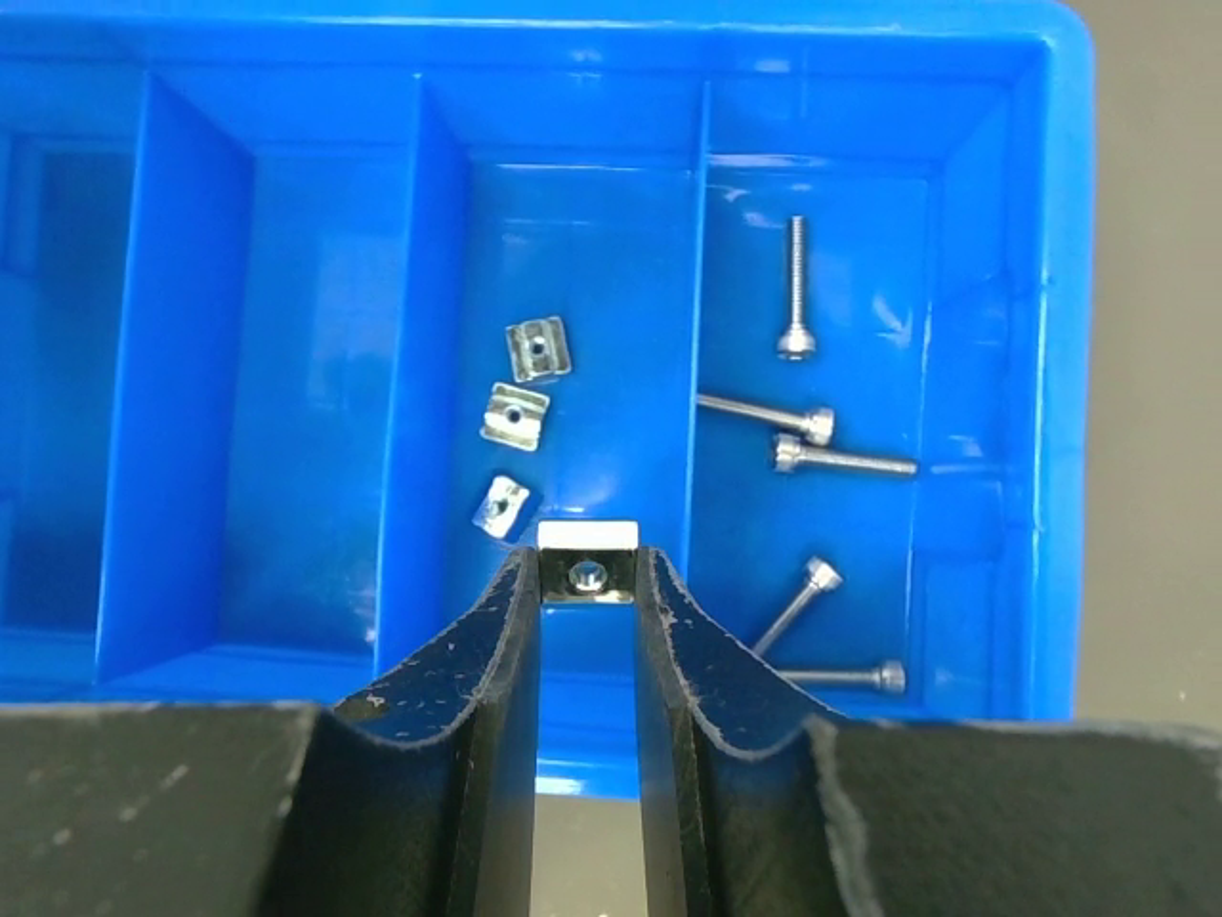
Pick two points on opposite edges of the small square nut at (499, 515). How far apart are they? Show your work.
True span ~ 2.0 cm
Edge pixels: (490, 534), (516, 482)
Span in pixels = sqrt((516 - 490)**2 + (534 - 482)**2) = 58 px
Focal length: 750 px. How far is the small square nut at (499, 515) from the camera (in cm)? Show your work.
Distance = focal length * true span / span in pixels = 750 * 2.0 / 58 = 25.9 cm
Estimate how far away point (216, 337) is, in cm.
25.7
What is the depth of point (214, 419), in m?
0.259
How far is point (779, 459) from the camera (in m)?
0.249
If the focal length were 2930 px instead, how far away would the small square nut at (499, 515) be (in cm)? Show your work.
Distance = focal length * true span / span in pixels = 2930 * 2.0 / 58 = 101.0 cm
